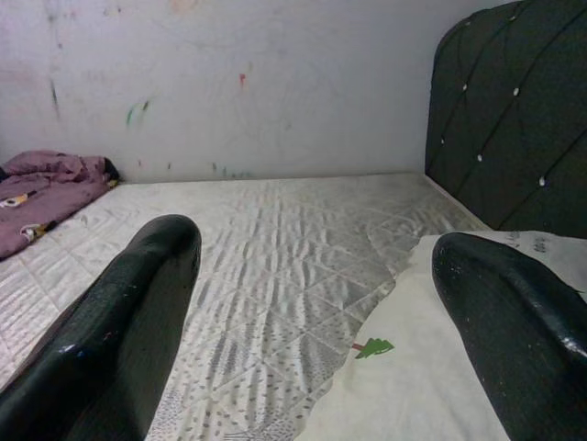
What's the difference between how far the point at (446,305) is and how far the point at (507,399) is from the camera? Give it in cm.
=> 2.7
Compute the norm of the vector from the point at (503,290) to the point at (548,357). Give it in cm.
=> 1.5
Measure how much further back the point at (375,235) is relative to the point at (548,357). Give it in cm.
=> 94.8
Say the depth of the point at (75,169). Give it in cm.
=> 144.1
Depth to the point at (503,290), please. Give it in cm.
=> 7.3
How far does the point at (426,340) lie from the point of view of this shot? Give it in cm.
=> 41.6
